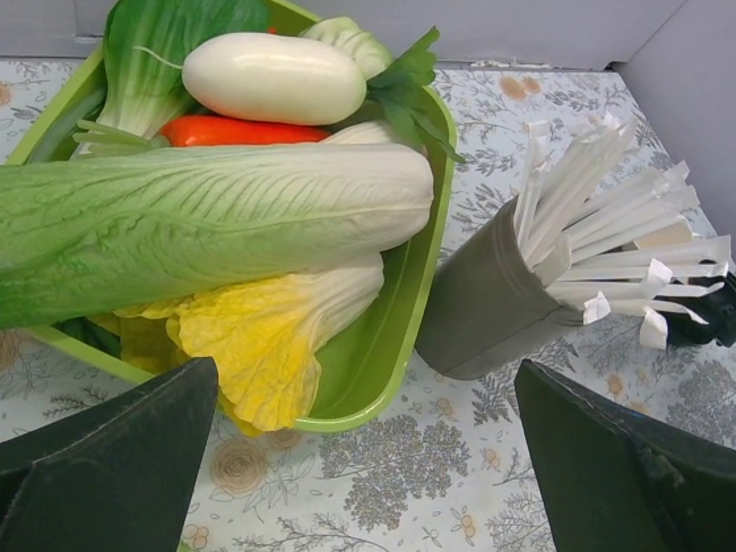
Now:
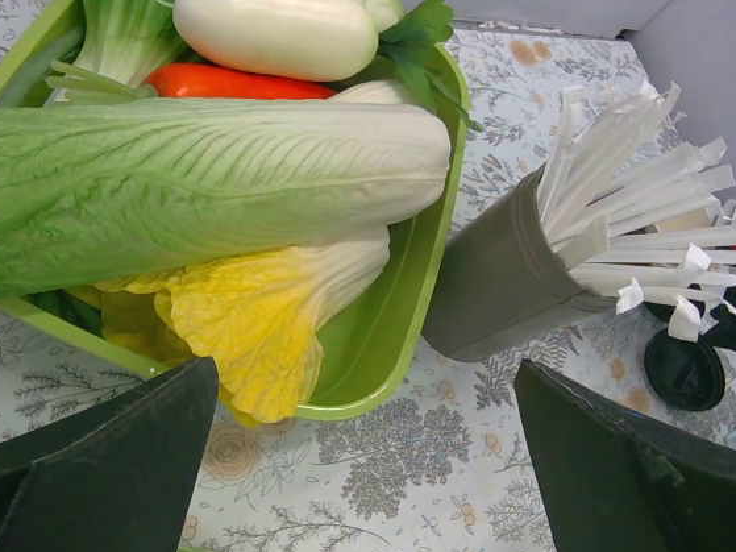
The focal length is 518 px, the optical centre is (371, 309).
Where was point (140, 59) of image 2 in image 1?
[154, 114]
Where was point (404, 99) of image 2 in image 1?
[391, 138]
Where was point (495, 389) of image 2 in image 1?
[492, 405]
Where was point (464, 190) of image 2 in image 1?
[457, 218]
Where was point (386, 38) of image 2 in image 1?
[374, 85]
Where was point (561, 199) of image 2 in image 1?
[539, 223]
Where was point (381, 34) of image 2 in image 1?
[369, 81]
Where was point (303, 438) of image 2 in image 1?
[307, 453]
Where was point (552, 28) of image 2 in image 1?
[541, 63]
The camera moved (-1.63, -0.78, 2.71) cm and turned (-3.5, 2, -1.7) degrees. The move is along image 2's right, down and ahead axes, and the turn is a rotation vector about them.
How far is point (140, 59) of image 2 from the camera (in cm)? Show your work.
Same point in image 1: (154, 114)
Lens distortion: small
Corrected for the turn = (154, 114) rotated by (3.5, -2, 1.7) degrees = (133, 67)
Shift in y = 67 - 59 = 8 px, too small to triangulate
Estimated depth ≈ 29.8 cm
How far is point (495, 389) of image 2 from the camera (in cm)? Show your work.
Same point in image 1: (492, 405)
Lens distortion: small
Corrected for the turn = (492, 405) rotated by (3.5, -2, 1.7) degrees = (470, 375)
Shift in x = 470 - 495 = -25 px
Pixels from centre = 470 - 371 = 99 px
Depth = (focal length × move right - pixels from centre × move ahead) / shift = (518 × (-1.63) - 99 × 2.71) / (-25) = (-844.34 - 268.29) / (-25) = -1112.63 / (-25) = 44.5 cm
